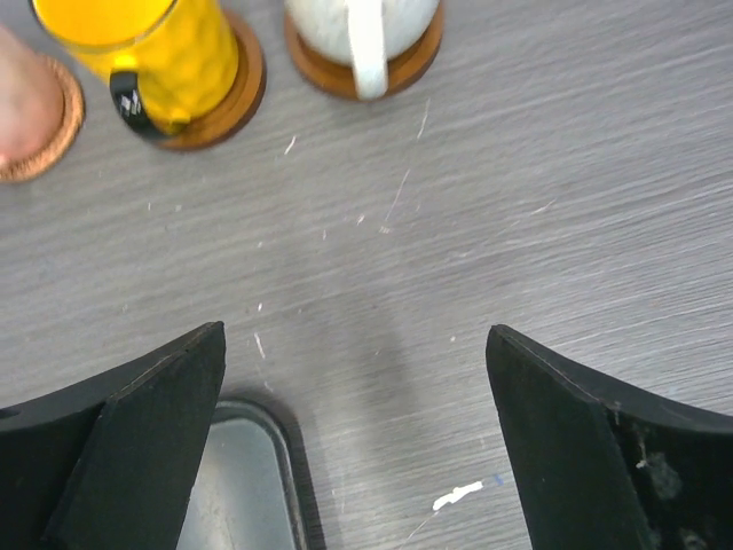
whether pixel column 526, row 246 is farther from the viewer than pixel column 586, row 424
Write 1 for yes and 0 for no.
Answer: 1
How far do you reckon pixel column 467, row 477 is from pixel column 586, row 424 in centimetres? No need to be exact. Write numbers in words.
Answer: twenty centimetres
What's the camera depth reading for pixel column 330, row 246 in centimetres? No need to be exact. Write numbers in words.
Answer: twenty-nine centimetres
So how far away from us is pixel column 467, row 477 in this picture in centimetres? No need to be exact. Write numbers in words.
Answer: twenty-six centimetres
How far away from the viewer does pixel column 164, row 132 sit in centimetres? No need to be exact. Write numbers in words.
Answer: twenty-five centimetres
